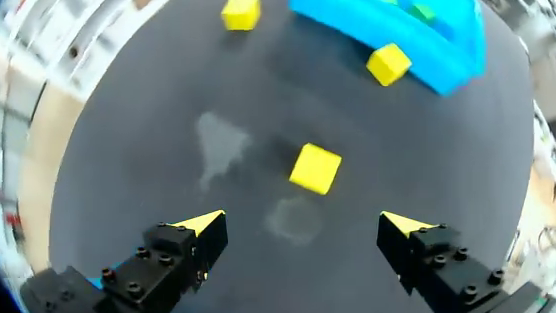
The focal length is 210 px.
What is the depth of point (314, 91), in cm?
20.8
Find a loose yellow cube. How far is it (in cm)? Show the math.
Location: (315, 168)
Endpoints: (306, 189), (324, 149)
Size in pixels = sqrt((324 - 306)^2 + (189 - 149)^2) = 44 px
True size ≈ 3.4 cm
Distance = focal length * true size / size in pixels = 210 * 3.4 / 44 = 16.2 cm
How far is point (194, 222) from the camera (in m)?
0.080
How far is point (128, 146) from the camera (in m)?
0.185
